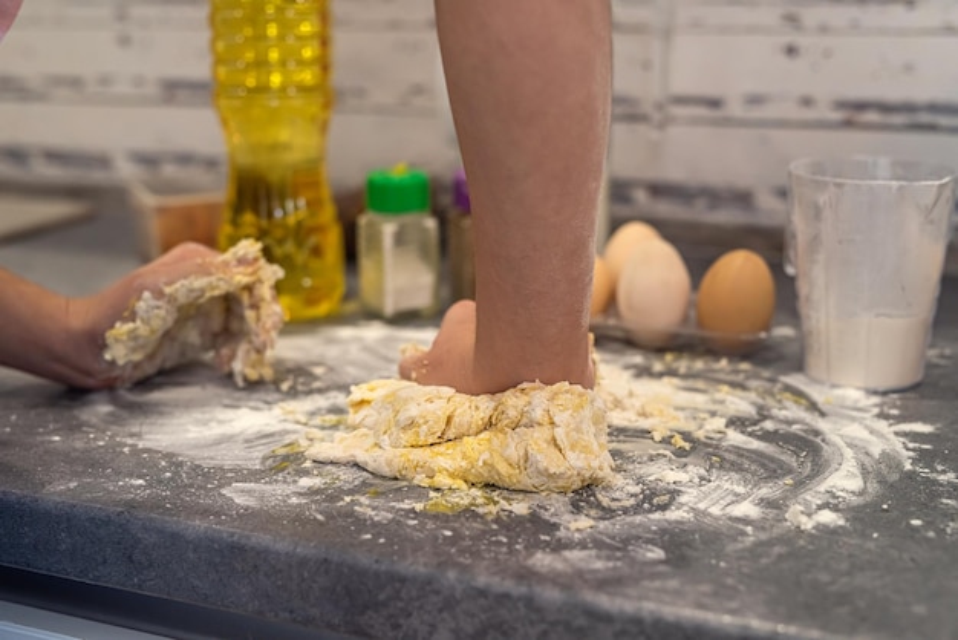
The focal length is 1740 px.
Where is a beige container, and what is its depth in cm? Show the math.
Position in the image: (175, 215)
Edge pixels: (136, 213), (221, 213)
Span in the image = 221 − 136 = 85 px
Physical span ≈ 5.8 cm
Depth = focal length × physical span / span in the image = 1740 × 5.8 / 85 = 118.7 cm
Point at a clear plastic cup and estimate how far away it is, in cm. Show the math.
Position in the image: (868, 267)
Edge pixels: (865, 386), (868, 156)
Span in the image = √((868 − 865)² + (386 − 156)²) = 230 px
Physical span ≈ 12.5 cm
Depth = focal length × physical span / span in the image = 1740 × 12.5 / 230 = 94.6 cm
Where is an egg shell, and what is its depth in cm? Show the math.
Position in the image: (654, 293)
Edge pixels: (649, 346), (657, 238)
Span in the image = √((657 − 649)² + (346 − 238)²) = 108 px
Physical span ≈ 6.4 cm
Depth = focal length × physical span / span in the image = 1740 × 6.4 / 108 = 103.1 cm
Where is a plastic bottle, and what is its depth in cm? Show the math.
Position in the image: (398, 245)
Edge pixels: (397, 166), (400, 317)
Span in the image = √((400 − 397)² + (317 − 166)²) = 151 px
Physical span ≈ 9.5 cm
Depth = focal length × physical span / span in the image = 1740 × 9.5 / 151 = 109.5 cm
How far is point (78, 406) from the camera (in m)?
0.945
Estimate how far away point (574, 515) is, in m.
0.804
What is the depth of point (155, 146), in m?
1.399
